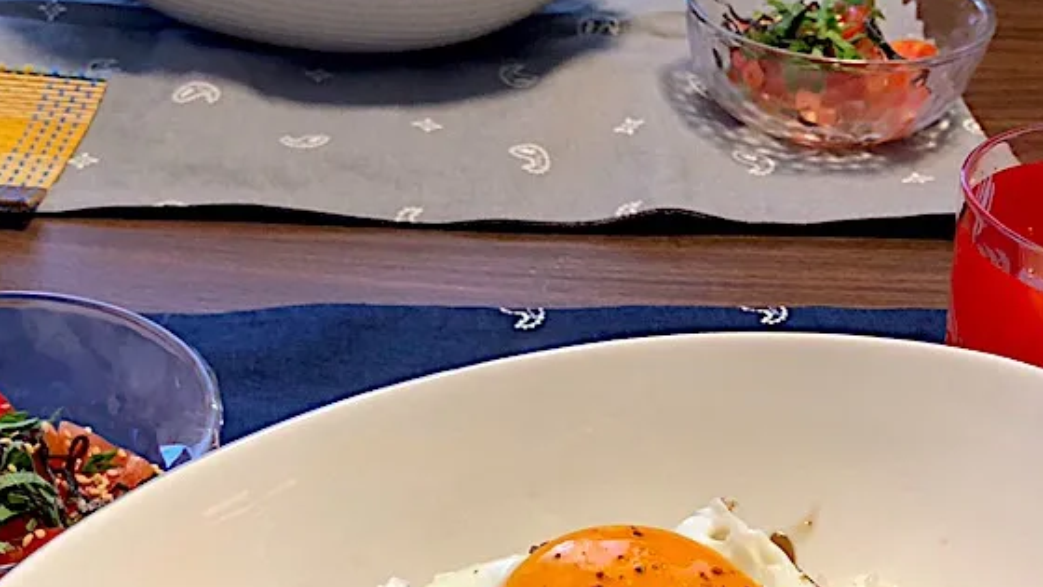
How much distance separates the camera from the glass bowl near column 833, row 81, in meters?
0.716

